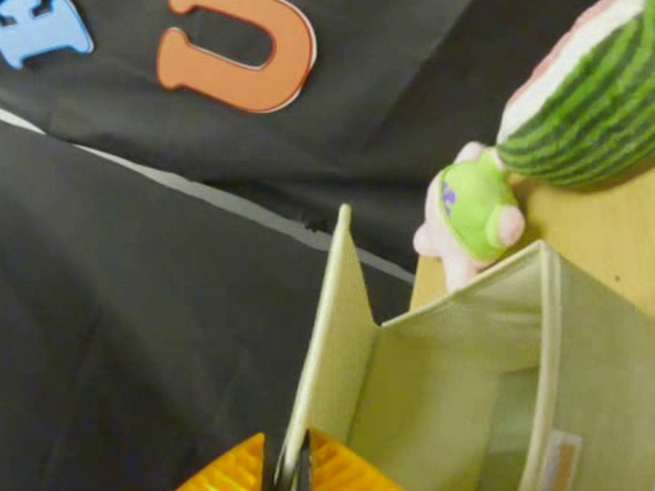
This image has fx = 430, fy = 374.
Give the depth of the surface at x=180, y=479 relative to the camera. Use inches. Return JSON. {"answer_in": 30.5}
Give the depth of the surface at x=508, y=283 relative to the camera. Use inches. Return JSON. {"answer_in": 10.6}
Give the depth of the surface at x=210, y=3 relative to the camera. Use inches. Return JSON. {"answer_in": 23.7}
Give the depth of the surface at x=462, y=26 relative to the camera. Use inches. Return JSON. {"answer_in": 21.5}
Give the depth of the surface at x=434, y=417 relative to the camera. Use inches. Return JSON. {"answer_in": 13.4}
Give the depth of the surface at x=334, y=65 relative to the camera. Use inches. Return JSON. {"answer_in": 26.3}
